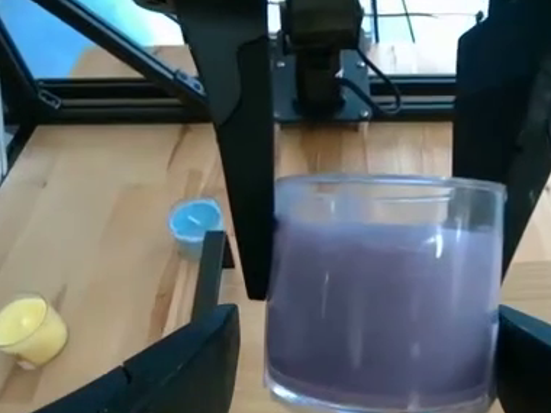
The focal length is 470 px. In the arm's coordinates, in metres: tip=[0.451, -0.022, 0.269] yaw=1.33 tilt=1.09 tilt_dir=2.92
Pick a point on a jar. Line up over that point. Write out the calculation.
Jar: pixel (382, 293)
Spot straight below the gripper: (370, 321)
Gap right in the image ≈ 0.000 m
Gap up in the image ≈ -0.013 m, after correcting for the viewing angle (in raw pixels, the point is above the landing spot)
Image right, in the arm's axes = (cos(yaw), sin(yaw)) = (cos(1.33), sin(1.33)) = (0.238, 0.971)
Image up, in the arm's axes = (-sin(yaw), cos(yaw)) = (-0.971, 0.238)
Move = gap right × image right + gap up × image up = 0.000 × (0.238, 0.971) + (-0.013) × (-0.971, 0.238) = (0.013, -0.003) m
New position = tip + move = (0.451, -0.022) + (0.013, -0.003) = (0.464, -0.025) m
Distance to move = √(0.013² + (-0.003)²) = 0.013 m
Lined up before the move (within 0.02 m)? 0.013 < 0.02, so yes
